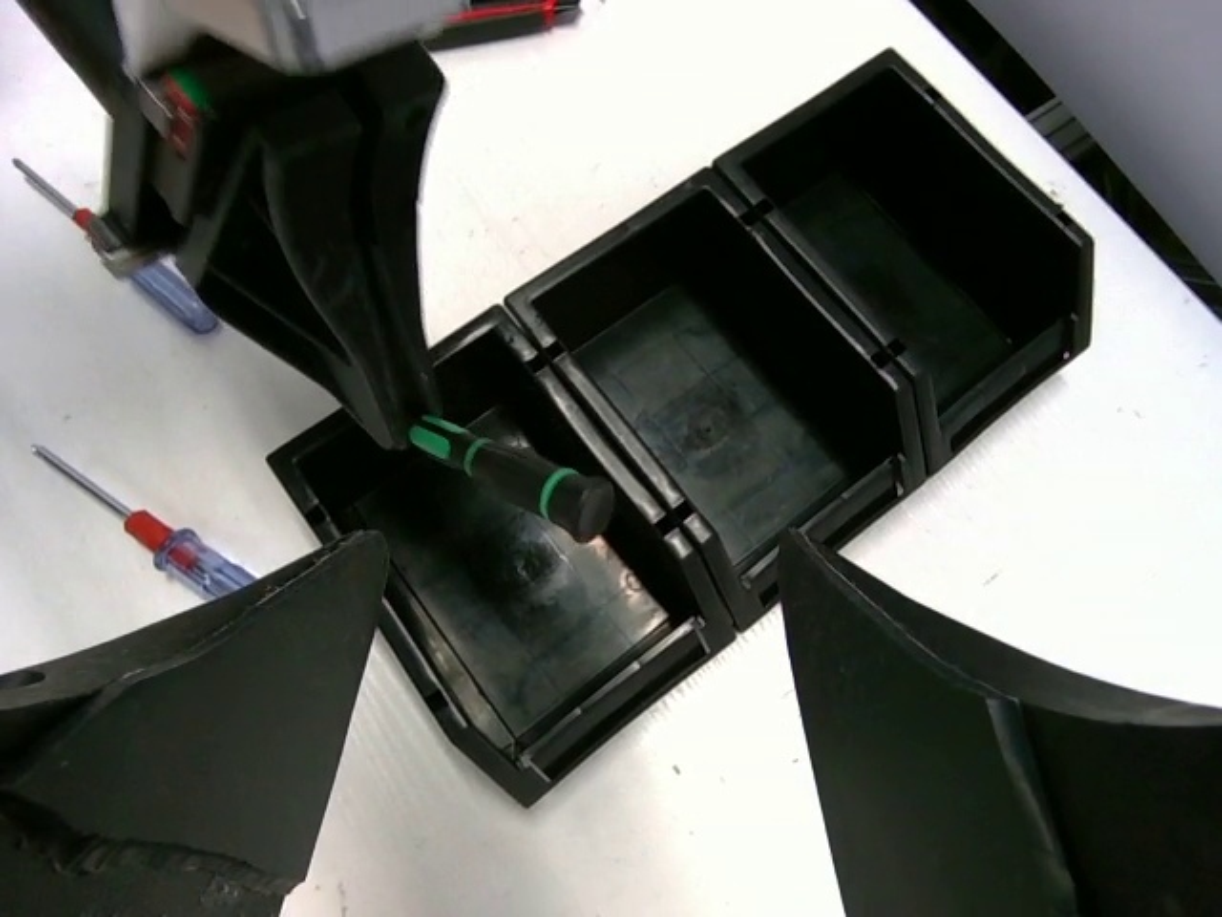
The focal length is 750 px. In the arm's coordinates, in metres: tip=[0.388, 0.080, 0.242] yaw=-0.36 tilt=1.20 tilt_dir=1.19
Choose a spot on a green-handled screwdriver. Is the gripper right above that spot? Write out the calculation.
Green-handled screwdriver: pixel (575, 501)
Going straight down, the gripper lands at: (579, 646)
Offset right in the image ≈ -0.002 m
Offset up in the image ≈ 0.025 m
Image right, in the arm's axes = (cos(yaw), sin(yaw)) = (cos(-0.36), sin(-0.36)) = (0.936, -0.352)
Image up, in the arm's axes = (-sin(yaw), cos(yaw)) = (0.352, 0.936)
Move = offset right × image right + offset up × image up = -0.002 × (0.936, -0.352) + 0.025 × (0.352, 0.936) = (0.007, 0.024) m
Goal = tip + move = (0.388, 0.080) + (0.007, 0.024) = (0.395, 0.104) m
Distance to move = √(0.007² + 0.024²) = 0.025 m
Lined up (within 0.02 m)? 0.025 ≥ 0.02, so no
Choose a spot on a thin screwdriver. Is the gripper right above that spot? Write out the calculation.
Thin screwdriver: pixel (180, 553)
Going straight down, the gripper lands at: (579, 646)
Offset right in the image ≈ -0.192 m
Offset up in the image ≈ 0.040 m
Image right, in the arm's axes = (cos(yaw), sin(yaw)) = (cos(-0.36), sin(-0.36)) = (0.936, -0.352)
Image up, in the arm's axes = (-sin(yaw), cos(yaw)) = (0.352, 0.936)
Move = offset right × image right + offset up × image up = -0.192 × (0.936, -0.352) + 0.040 × (0.352, 0.936) = (-0.166, 0.105) m
Goal = tip + move = (0.388, 0.080) + (-0.166, 0.105) = (0.222, 0.185) m
Distance to move = √((-0.166)² + 0.105²) = 0.196 m
Lined up (within 0.02 m)? 0.196 ≥ 0.02, so no
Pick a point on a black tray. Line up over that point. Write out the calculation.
Black tray: pixel (961, 268)
Going straight down, the gripper lands at: (579, 646)
Offset right in the image ≈ 0.210 m
Offset up in the image ≈ 0.206 m
Image right, in the arm's axes = (cos(yaw), sin(yaw)) = (cos(-0.36), sin(-0.36)) = (0.936, -0.352)
Image up, in the arm's axes = (-sin(yaw), cos(yaw)) = (0.352, 0.936)
Move = offset right × image right + offset up × image up = 0.210 × (0.936, -0.352) + 0.206 × (0.352, 0.936) = (0.269, 0.119) m
Goal = tip + move = (0.388, 0.080) + (0.269, 0.119) = (0.657, 0.199) m
Distance to move = √(0.269² + 0.119²) = 0.294 m
Lined up already (within 0.02 m)? 0.294 ≥ 0.02, so no
